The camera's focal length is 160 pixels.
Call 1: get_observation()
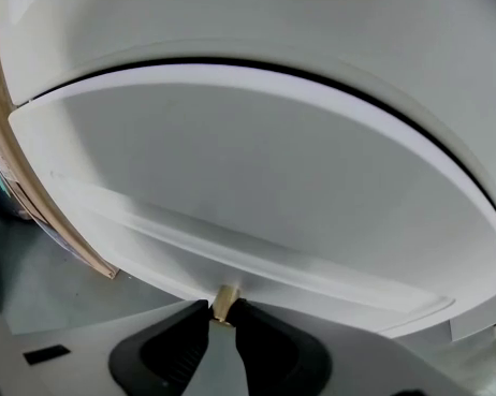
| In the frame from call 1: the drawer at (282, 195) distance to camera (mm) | 53 |
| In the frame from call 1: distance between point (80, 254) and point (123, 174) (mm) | 233 |
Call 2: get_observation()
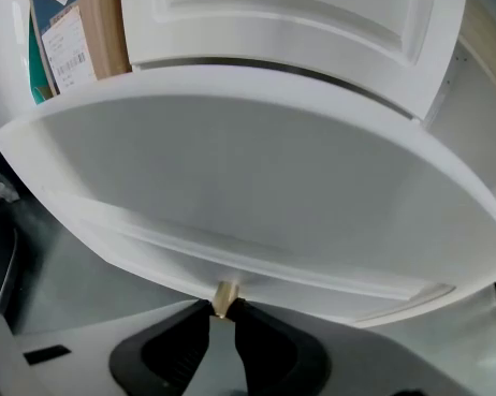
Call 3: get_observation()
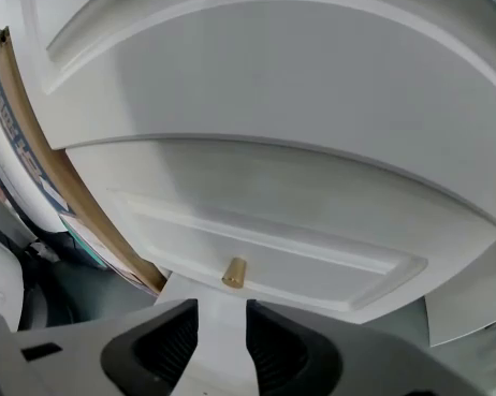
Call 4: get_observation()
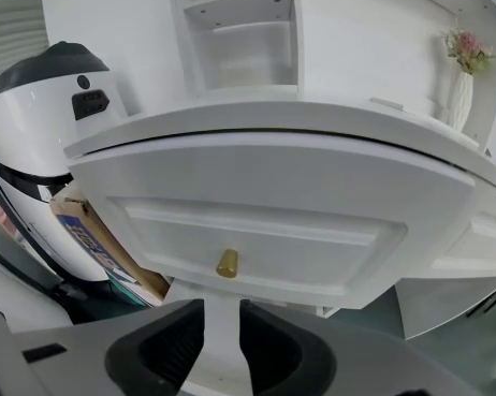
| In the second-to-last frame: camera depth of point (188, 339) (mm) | 69 |
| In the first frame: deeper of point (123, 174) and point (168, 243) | point (168, 243) |
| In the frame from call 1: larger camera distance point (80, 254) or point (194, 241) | point (80, 254) |
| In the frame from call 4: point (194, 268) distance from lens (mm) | 198 |
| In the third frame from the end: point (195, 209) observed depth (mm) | 71 |
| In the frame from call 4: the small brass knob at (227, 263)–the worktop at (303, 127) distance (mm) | 121 |
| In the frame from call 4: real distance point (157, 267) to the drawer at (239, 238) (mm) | 178 |
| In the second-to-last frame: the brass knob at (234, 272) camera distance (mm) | 128 |
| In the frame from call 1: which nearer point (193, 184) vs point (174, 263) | point (193, 184) |
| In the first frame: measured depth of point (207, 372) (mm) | 153 |
